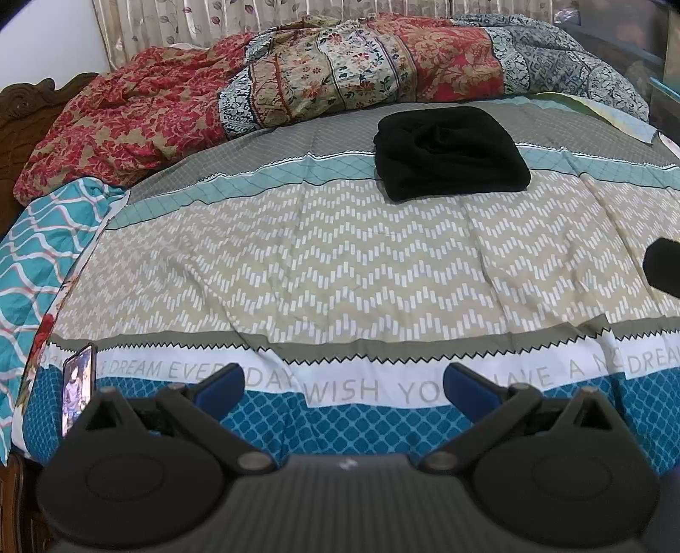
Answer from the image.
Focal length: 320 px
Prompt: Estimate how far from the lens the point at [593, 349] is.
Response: The depth is 213 mm.

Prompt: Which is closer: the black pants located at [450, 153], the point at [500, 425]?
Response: Closer: the point at [500, 425]

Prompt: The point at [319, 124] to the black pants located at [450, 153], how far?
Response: Best guess: 327 mm.

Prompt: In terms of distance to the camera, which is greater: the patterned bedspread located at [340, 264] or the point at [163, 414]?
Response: The patterned bedspread located at [340, 264] sits farther back.

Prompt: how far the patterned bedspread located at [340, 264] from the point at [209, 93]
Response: It comes to 600 mm.

